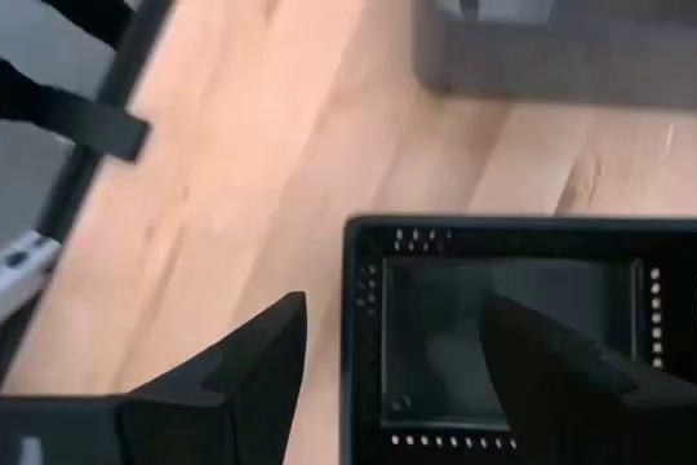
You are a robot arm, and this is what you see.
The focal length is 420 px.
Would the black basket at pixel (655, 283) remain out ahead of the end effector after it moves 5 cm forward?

Yes.

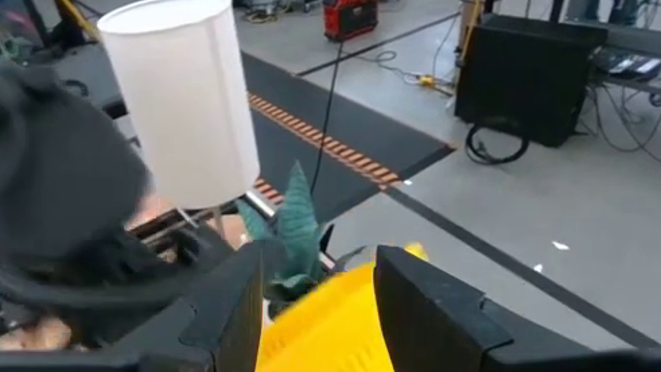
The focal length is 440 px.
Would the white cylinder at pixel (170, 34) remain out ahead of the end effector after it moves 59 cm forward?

No.

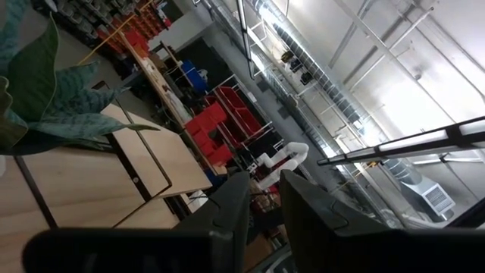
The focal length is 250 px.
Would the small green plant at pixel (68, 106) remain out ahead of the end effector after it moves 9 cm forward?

Yes.

